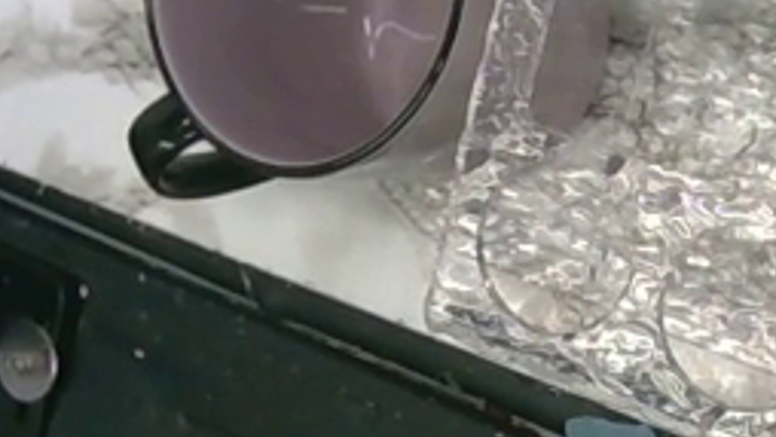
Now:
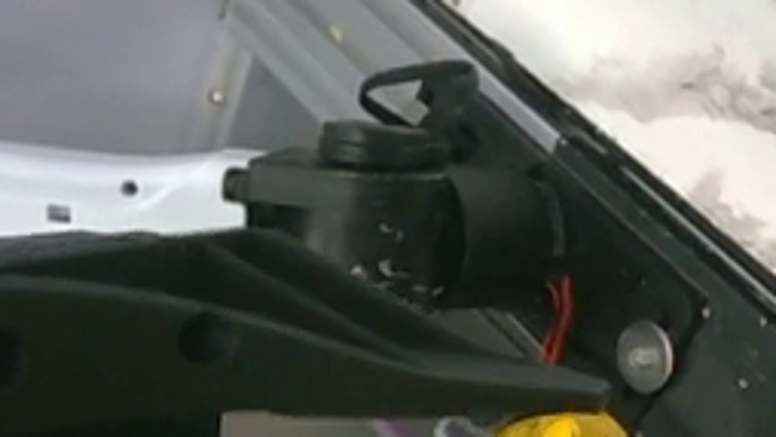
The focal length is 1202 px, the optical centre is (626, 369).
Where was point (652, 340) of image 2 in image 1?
[30, 340]
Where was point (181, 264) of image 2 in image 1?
out of view
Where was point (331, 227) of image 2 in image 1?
out of view
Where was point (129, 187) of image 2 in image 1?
out of view
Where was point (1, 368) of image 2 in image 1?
out of view
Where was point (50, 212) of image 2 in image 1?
out of view
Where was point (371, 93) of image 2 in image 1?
out of view
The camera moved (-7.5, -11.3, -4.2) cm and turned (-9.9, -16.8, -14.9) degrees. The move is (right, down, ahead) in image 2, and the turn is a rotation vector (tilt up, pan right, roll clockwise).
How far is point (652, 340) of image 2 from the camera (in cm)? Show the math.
In image 1: (30, 340)
Lens distortion: small
With the camera's turn undone = (30, 340) rotated by (9.9, 16.8, 14.9) degrees = (461, 42)
Parallax in y = 42 - 340 = -298 px
Pixels from centre = 42 - 369 = -327 px
Depth = (focal length · move down - pixels from centre · move ahead) / parallax = (1202 · (-11.3) - (-327) · (-4.2)) / (-298) = (-13582.6 - 1373.4) / (-298) = -14956 / (-298) = 50.2 cm
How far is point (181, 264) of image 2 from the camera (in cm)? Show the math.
In image 1: out of view, so can't triangulate
Depth by eye ≈ 19.8 cm
